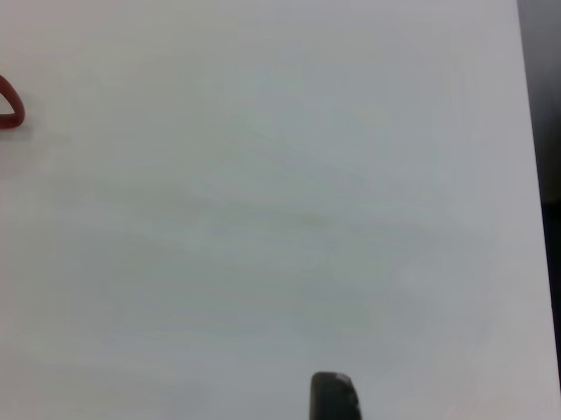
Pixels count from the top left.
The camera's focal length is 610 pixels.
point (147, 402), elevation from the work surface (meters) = 0.000
